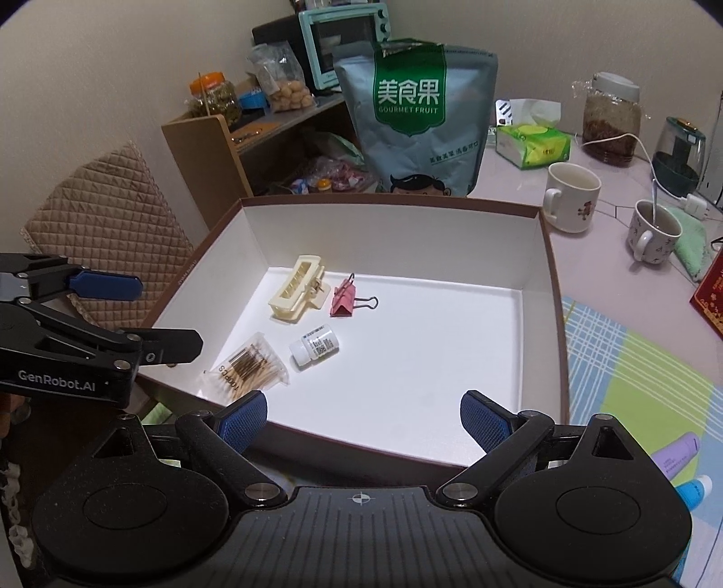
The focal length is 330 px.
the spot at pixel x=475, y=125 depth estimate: 31.1 centimetres.
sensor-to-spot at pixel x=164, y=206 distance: 88.4 centimetres.
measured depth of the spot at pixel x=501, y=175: 55.6 centimetres.
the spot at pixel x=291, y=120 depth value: 81.9 centimetres.
